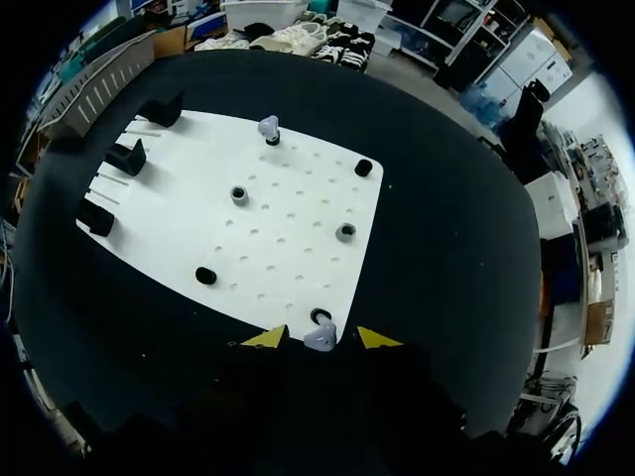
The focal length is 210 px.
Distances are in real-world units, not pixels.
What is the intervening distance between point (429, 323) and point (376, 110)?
0.239 meters

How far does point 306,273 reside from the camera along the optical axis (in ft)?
0.463

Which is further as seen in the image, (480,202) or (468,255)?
(480,202)

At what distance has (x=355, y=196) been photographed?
6.35 inches

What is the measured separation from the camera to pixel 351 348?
143mm

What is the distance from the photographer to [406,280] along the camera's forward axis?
163 mm

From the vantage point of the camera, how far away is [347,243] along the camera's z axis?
0.152 m

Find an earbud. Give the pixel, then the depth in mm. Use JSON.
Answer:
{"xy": [318, 340], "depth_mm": 102}

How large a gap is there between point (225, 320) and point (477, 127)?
2.792 m

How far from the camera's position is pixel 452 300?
169 mm

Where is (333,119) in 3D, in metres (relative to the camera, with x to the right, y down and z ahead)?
(0.012, -0.135, 0.188)

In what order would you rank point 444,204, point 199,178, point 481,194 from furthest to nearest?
point 481,194 > point 444,204 > point 199,178

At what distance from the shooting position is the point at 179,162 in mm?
139

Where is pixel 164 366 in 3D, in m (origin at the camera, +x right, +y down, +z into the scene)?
(-0.124, 0.093, 0.110)

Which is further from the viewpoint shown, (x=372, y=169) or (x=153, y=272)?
(x=372, y=169)

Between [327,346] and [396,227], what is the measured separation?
0.116 meters

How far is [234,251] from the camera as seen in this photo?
135mm

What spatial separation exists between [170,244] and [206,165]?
0.231 ft
